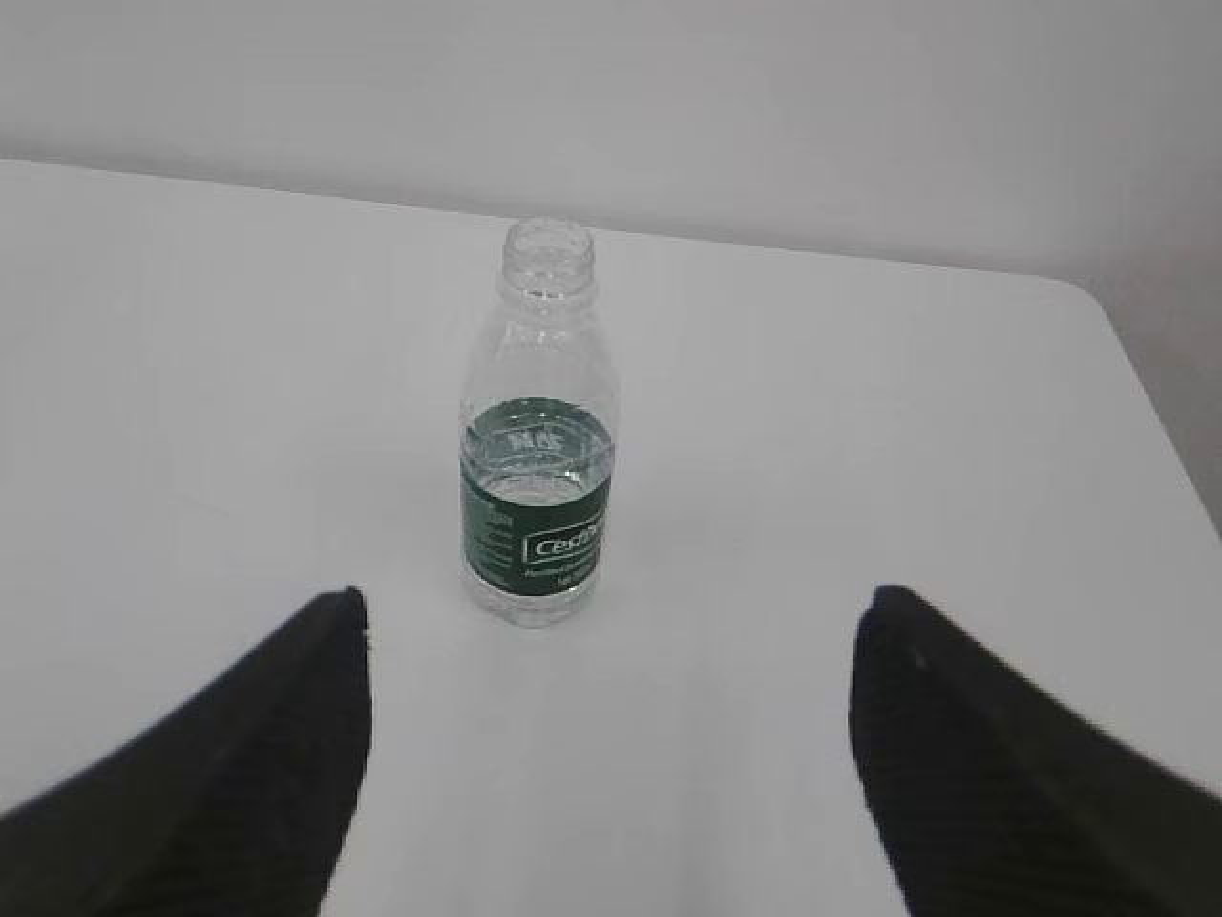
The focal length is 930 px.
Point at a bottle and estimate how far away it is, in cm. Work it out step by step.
Location: (541, 400)
Opposite edges: (463, 422), (615, 422)
Span in pixels = 615 - 463 = 152 px
Actual span ≈ 5.5 cm
Distance from the camera = focal length · actual span / span in pixels = 930 · 5.5 / 152 = 33.7 cm
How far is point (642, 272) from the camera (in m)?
0.591
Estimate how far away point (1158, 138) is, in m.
0.572
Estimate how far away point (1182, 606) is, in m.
0.434
